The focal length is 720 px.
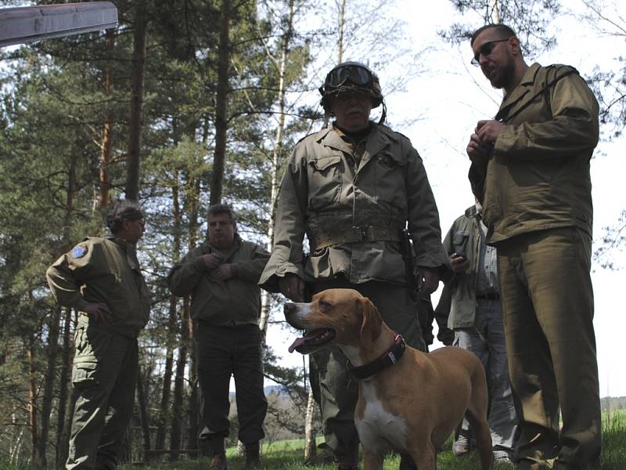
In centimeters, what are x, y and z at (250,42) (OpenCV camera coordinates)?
(-159, -492, 1841)

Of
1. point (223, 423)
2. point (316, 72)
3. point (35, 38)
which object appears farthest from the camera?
point (316, 72)

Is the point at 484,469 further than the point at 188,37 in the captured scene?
No

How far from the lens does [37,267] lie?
20.2 meters

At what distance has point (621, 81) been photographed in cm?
1315

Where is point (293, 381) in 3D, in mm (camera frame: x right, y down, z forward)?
(-565, 4322, 21156)

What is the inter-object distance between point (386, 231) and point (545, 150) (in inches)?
42.6

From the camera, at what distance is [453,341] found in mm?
7488

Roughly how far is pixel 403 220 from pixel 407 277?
39cm

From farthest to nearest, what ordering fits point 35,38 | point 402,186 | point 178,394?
point 178,394 → point 402,186 → point 35,38

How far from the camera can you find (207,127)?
24422 mm

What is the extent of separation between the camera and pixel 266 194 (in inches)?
836

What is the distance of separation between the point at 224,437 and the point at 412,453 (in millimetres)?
3633

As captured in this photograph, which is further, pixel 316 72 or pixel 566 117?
pixel 316 72

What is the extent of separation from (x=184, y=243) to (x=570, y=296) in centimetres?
1935

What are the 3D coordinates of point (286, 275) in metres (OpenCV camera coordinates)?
(-0.17, 0.25, 4.47)

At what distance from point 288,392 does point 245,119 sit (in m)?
8.06

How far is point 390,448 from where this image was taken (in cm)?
393

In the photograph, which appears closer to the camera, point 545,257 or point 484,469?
point 545,257

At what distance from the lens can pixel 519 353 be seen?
4.20m

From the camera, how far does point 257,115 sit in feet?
66.5

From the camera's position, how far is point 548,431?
409 centimetres

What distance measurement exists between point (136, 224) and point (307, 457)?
245 inches
